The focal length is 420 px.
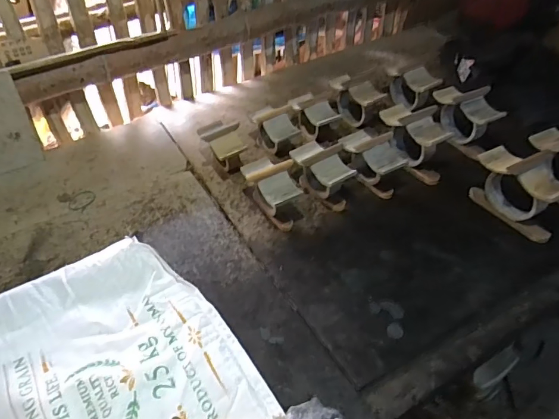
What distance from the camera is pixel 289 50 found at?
1101mm

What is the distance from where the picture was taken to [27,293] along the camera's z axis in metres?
0.568

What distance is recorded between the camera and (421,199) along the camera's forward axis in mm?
720

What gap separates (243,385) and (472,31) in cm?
106.7

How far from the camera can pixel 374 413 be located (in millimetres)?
460

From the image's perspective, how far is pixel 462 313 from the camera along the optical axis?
0.546 meters

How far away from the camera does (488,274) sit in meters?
0.602

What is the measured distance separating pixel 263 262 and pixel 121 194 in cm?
31.4

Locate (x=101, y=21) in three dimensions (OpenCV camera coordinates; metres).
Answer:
(-0.363, -0.385, 0.837)

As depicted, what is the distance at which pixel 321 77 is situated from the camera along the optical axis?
1.057 metres

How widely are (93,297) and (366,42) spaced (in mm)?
995

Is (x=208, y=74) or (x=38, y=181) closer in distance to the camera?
(x=38, y=181)

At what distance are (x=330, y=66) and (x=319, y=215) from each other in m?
0.562

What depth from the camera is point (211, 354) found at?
1.635 ft

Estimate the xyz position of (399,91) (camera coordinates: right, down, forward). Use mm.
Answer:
(253, -251, 926)

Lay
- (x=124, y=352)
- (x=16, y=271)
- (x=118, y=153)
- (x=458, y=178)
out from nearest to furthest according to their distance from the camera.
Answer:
(x=124, y=352) < (x=16, y=271) < (x=458, y=178) < (x=118, y=153)

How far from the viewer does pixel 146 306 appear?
55.8 centimetres

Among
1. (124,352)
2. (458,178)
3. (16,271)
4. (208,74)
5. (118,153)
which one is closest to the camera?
(124,352)

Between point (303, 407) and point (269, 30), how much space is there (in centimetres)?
83.5

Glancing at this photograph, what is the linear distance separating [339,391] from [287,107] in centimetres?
52.4

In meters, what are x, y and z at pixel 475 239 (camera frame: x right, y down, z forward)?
(0.288, 0.044, 0.651)

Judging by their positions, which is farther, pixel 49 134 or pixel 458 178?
pixel 49 134

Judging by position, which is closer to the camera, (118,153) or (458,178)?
(458,178)
